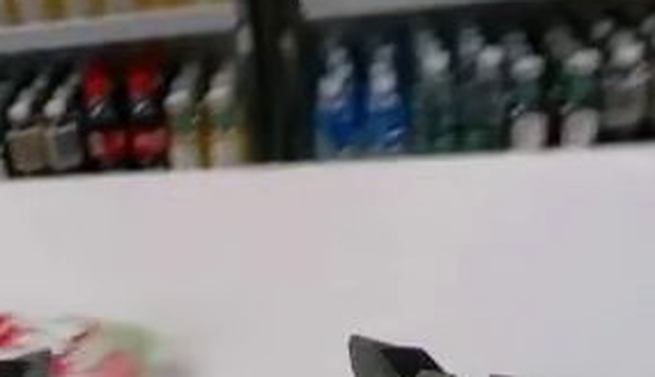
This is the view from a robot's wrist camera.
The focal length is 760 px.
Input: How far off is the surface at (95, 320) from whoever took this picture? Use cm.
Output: It's roughly 38.2 cm from the lens.
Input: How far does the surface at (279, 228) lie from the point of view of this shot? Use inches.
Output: Roughly 17.7 in.
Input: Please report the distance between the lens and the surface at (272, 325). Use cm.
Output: Approximately 37.5 cm.
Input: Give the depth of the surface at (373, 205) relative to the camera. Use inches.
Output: It's about 18.4 in away.
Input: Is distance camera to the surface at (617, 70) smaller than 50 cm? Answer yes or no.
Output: No.
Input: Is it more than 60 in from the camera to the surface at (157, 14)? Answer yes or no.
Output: No.
